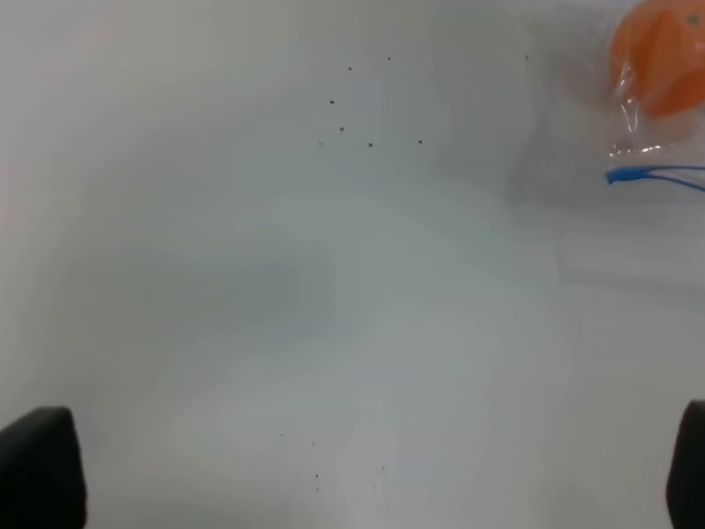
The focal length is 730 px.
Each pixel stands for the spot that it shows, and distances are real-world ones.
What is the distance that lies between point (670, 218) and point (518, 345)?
133 millimetres

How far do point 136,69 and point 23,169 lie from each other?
107 mm

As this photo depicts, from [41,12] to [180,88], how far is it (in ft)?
0.441

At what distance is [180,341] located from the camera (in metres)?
0.401

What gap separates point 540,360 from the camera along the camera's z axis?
0.396 meters

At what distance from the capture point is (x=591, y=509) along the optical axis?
1.163 ft

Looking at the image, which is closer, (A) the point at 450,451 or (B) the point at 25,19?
(A) the point at 450,451

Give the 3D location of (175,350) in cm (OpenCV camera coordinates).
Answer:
(-9.6, 4.6, 39.8)

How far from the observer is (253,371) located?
392mm

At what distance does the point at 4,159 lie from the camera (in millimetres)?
469

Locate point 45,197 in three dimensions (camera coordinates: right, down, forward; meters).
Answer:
(-0.189, -0.041, 0.454)

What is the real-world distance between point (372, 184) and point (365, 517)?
20.3 cm

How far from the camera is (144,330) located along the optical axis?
40.4 centimetres

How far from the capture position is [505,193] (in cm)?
45.8

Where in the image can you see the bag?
(674, 70)

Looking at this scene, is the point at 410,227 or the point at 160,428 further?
the point at 410,227

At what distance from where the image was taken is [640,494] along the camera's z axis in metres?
0.358
